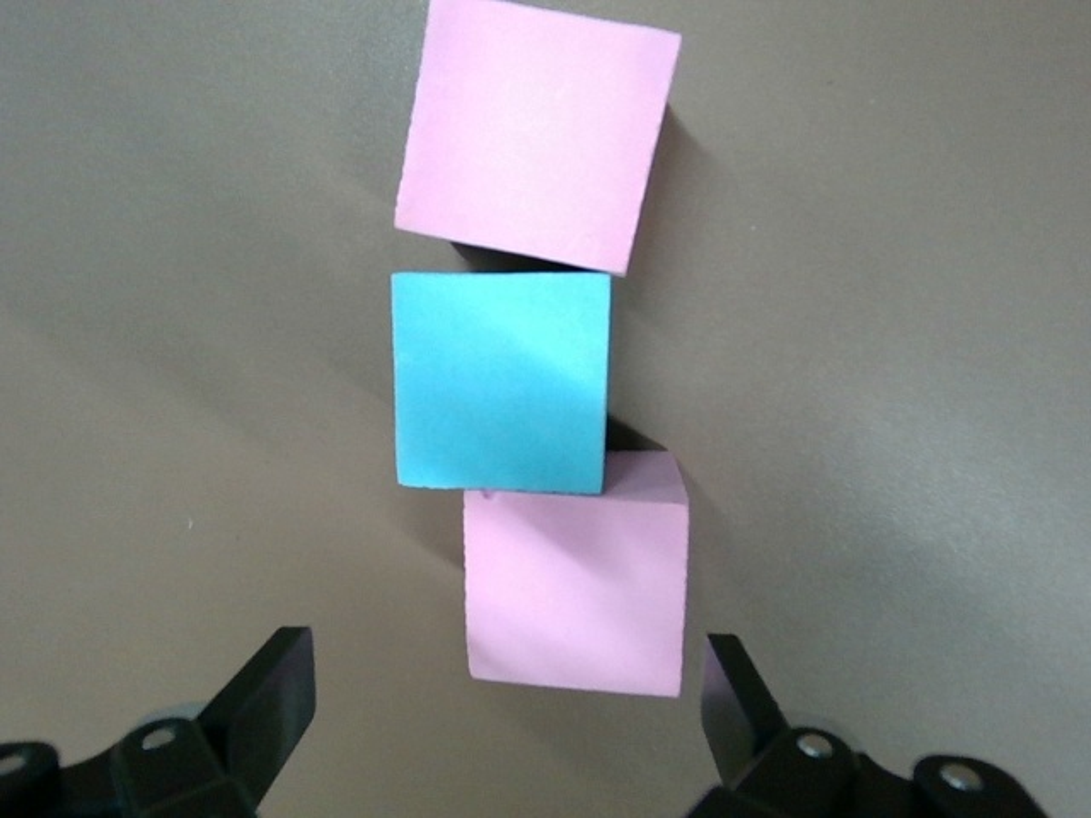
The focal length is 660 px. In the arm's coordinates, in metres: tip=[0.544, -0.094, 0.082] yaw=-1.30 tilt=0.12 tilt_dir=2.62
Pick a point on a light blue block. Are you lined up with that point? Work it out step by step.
Light blue block: pixel (502, 380)
Spot straight below the gripper: (524, 612)
Error right in the image: about -0.004 m
Error up in the image: about 0.068 m
Image right, in the arm's axes = (cos(yaw), sin(yaw)) = (cos(-1.30), sin(-1.30)) = (0.267, -0.964)
Image up, in the arm's axes = (-sin(yaw), cos(yaw)) = (0.964, 0.267)
Move = error right * image right + error up * image up = -0.004 * (0.267, -0.964) + 0.068 * (0.964, 0.267) = (0.064, 0.022) m
Goal = tip + move = (0.544, -0.094) + (0.064, 0.022) = (0.608, -0.072) m
Distance to move = sqrt(0.064^2 + 0.022^2) = 0.068 m
Lined up (within 0.02 m)? 0.068 >= 0.02, so no
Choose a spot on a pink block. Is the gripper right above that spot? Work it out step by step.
Pink block: pixel (577, 573)
Spot straight below the gripper: (524, 612)
Error right in the image: about 0.016 m
Error up in the image: about 0.012 m
Image right, in the arm's axes = (cos(yaw), sin(yaw)) = (cos(-1.30), sin(-1.30)) = (0.267, -0.964)
Image up, in the arm's axes = (-sin(yaw), cos(yaw)) = (0.964, 0.267)
Move = error right * image right + error up * image up = 0.016 * (0.267, -0.964) + 0.012 * (0.964, 0.267) = (0.016, -0.012) m
Goal = tip + move = (0.544, -0.094) + (0.016, -0.012) = (0.560, -0.106) m
Distance to move = sqrt(0.016^2 + (-0.012)^2) = 0.02000 m
Lined up (within 0.02 m)? 0.02000 >= 0.02, so no
